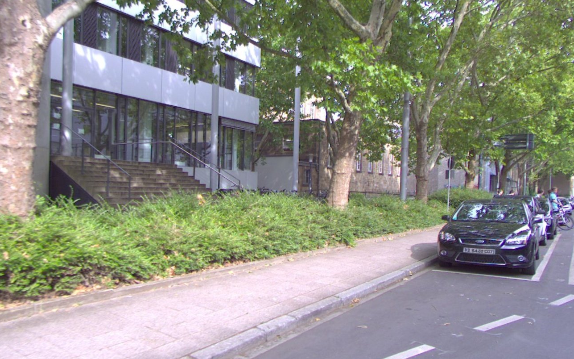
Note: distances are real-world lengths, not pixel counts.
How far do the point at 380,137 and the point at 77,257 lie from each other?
136 ft

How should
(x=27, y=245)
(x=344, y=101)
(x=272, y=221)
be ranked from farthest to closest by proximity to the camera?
(x=344, y=101) → (x=272, y=221) → (x=27, y=245)

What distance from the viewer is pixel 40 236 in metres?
4.71

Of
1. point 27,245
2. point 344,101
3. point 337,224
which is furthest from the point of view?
point 344,101

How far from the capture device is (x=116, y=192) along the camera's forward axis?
12.8 m

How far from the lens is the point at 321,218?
1074cm

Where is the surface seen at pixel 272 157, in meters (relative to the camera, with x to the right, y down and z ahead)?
(-1.35, -1.86, 39.93)

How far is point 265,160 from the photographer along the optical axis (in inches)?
1453

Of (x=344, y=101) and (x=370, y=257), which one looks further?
(x=344, y=101)

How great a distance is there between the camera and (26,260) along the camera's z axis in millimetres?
4327

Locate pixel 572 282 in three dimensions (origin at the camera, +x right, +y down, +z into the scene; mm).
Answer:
(4806, 1693, 7993)

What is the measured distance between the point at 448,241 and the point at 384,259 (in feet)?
4.22

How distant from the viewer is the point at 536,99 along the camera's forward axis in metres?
33.3

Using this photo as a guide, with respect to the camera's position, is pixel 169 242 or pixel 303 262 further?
pixel 303 262

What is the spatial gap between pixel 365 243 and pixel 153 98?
14.8 m

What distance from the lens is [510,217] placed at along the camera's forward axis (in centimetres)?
968

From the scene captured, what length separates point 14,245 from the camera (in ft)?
14.8

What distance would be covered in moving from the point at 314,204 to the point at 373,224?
5.66 feet

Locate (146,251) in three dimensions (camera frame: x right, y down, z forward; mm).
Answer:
(-2098, 1028, 6401)

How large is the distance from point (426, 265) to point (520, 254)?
1.74m

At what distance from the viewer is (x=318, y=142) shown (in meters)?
42.7

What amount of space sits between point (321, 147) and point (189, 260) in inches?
1461
